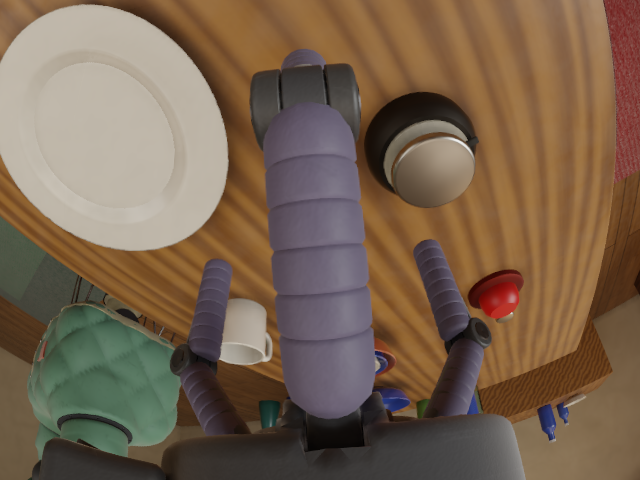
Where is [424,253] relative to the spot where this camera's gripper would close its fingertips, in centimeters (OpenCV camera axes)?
(4.8, 1.9, 1.0)

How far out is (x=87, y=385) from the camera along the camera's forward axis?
46.9 cm

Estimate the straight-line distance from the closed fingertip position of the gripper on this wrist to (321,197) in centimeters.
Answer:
9.1

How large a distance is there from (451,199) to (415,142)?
0.079m

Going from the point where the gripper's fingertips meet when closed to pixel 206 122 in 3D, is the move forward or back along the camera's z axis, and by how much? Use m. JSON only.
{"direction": "forward", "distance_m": 0.148}

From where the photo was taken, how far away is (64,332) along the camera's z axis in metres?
0.508

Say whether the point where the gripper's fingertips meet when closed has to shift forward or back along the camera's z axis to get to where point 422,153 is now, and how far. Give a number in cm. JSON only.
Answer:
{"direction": "forward", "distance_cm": 13.6}

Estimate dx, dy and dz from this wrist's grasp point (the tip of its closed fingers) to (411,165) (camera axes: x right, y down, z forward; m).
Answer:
(0.082, -0.054, 0.145)

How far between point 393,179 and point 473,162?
0.079 meters

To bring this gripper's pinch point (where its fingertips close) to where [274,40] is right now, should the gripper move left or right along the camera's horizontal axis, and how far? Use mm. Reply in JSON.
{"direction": "left", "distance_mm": 39}

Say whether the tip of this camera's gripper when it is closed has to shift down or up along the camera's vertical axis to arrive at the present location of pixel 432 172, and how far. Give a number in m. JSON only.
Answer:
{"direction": "up", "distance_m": 0.049}

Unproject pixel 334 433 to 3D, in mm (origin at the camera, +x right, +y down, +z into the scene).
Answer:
(2, 28, 41)

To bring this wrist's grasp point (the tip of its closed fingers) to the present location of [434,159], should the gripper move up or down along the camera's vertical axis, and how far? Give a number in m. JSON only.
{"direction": "up", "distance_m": 0.059}

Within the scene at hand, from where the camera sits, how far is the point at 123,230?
379 mm

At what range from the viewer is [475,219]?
16.20 inches

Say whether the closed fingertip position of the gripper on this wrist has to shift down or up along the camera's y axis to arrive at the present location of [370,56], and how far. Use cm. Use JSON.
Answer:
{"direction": "up", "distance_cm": 15.2}

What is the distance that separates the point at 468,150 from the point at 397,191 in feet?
0.254

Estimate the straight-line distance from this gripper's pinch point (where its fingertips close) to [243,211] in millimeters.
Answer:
275

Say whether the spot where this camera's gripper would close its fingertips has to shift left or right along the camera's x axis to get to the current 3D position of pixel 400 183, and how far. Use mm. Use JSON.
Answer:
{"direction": "right", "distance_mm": 75}

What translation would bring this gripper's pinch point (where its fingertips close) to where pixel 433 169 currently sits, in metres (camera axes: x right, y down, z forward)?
(0.104, -0.052, 0.149)
